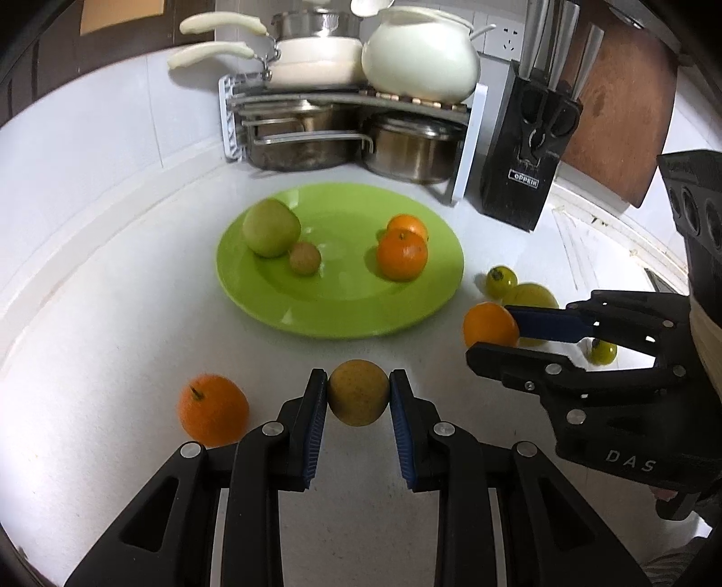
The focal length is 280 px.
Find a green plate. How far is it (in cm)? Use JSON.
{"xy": [315, 311], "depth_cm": 18.8}
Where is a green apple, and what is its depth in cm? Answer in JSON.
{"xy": [270, 228], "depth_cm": 20.8}
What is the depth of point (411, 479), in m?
0.068
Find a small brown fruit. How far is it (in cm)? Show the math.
Position in the image: (304, 258)
Opposite edges: (289, 258), (321, 258)
Span in pixels = 321 - 289 = 32 px
Actual span ≈ 2.5 cm
Distance from the camera = focal length · actual span / span in pixels = 280 · 2.5 / 32 = 21.9 cm
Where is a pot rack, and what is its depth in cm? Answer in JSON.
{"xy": [352, 97], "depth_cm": 27.3}
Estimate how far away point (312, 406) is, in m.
0.094
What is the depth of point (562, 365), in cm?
8.9
